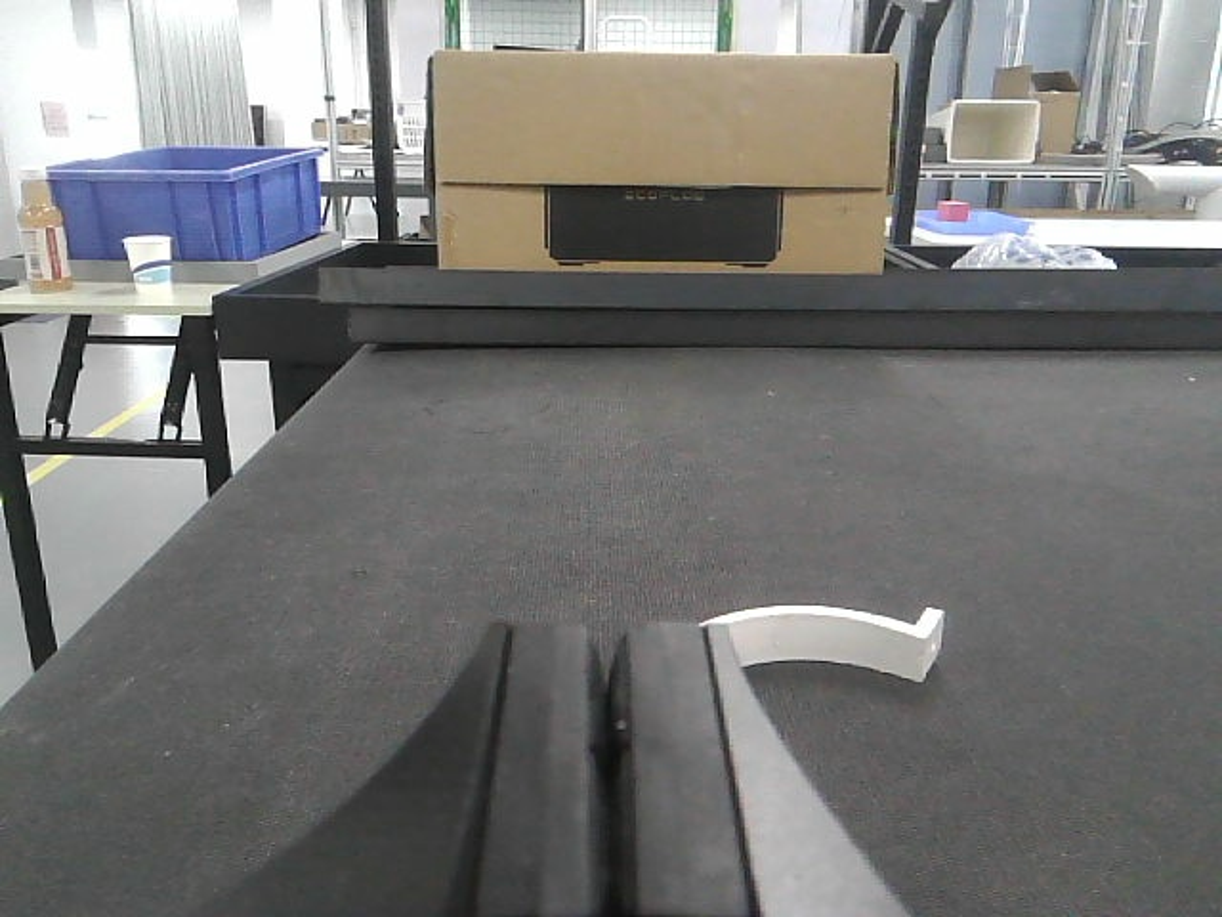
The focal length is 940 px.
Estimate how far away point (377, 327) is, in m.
0.958
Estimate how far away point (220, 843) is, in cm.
32.3
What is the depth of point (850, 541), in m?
0.545
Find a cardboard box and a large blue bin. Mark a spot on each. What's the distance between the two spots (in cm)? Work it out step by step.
Cardboard box: pixel (575, 161), depth ≈ 93.7 cm
Large blue bin: pixel (231, 201), depth ≈ 147.4 cm
Gap across the image ≈ 54.8 cm
Depth gap = 147.4 - 93.7 = 53.7 cm
Straight-line distance = √(gap across the image² + depth gap²) = √(54.8² + 53.7²) = 76.7 cm
